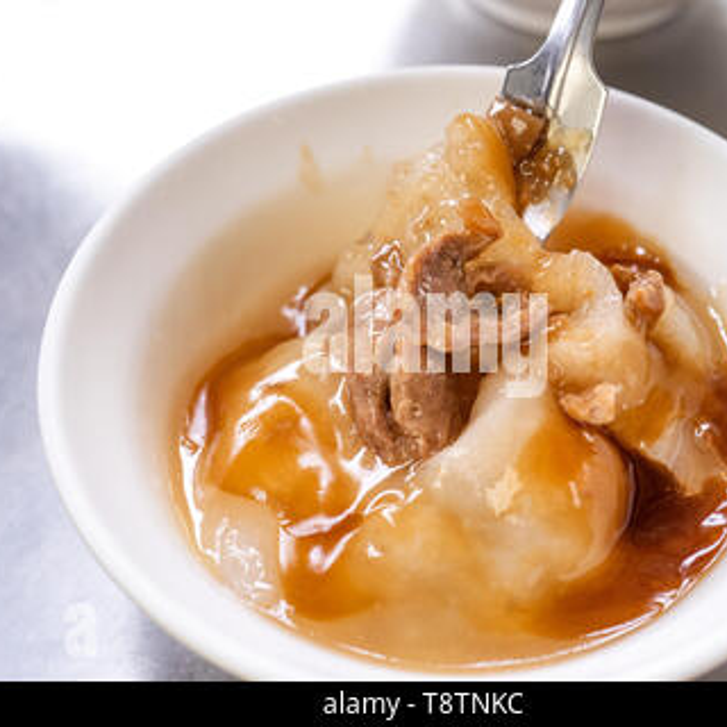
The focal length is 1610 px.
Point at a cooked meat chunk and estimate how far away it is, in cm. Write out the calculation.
Location: (410, 412)
Edge pixels: (353, 414), (469, 410)
Apparent span = sqrt((469 - 353)^2 + (414 - 410)^2) = 116 px
True span ≈ 1.8 cm
Depth = focal length * true span / apparent span = 1610 * 1.8 / 116 = 25.0 cm
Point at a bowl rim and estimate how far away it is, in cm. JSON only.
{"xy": [276, 666], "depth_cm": 21.6}
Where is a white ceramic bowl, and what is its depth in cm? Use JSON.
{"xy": [216, 287], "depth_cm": 27.5}
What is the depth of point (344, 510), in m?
0.252
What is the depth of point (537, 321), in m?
0.250
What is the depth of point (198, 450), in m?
0.261
